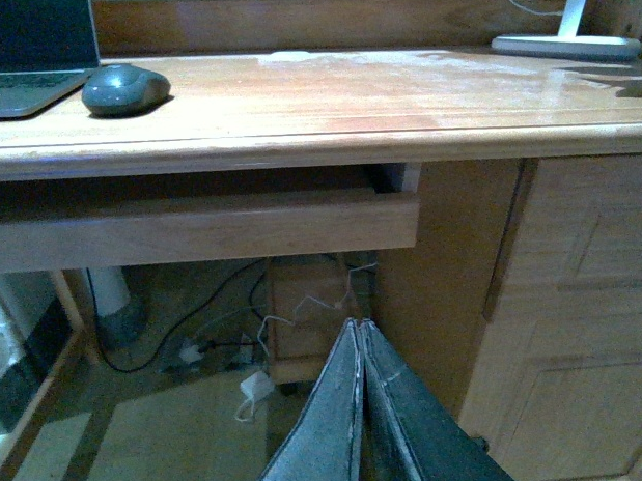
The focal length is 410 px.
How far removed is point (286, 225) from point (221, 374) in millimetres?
953

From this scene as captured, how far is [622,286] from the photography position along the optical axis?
0.45m

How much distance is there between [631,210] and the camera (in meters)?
0.40

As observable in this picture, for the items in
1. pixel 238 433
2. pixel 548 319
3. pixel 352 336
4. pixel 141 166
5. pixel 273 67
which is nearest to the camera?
pixel 352 336

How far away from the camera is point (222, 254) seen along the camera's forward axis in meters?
0.36

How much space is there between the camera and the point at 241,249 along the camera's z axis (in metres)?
0.36

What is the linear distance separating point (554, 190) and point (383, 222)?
0.16 metres

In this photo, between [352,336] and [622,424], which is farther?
[622,424]

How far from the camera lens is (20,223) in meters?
0.33

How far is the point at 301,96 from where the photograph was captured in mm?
443

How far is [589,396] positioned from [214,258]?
548 millimetres

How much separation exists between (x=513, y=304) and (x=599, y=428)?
340mm

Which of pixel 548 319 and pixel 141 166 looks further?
pixel 548 319

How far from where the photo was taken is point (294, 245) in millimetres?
368

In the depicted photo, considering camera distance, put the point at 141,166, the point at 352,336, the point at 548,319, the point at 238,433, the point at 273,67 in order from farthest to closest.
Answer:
the point at 238,433 → the point at 273,67 → the point at 548,319 → the point at 141,166 → the point at 352,336

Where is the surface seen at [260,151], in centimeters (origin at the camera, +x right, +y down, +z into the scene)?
(-4.7, -7.0, 32.6)

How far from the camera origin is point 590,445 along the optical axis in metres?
0.64

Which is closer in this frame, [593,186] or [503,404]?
[593,186]

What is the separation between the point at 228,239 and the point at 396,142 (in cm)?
16.3

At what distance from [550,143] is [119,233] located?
36.9cm

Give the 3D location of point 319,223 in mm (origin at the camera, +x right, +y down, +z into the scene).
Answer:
(-1, -15, 359)

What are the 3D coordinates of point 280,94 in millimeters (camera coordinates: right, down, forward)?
(-44, -160, 454)

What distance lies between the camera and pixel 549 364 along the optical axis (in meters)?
0.52
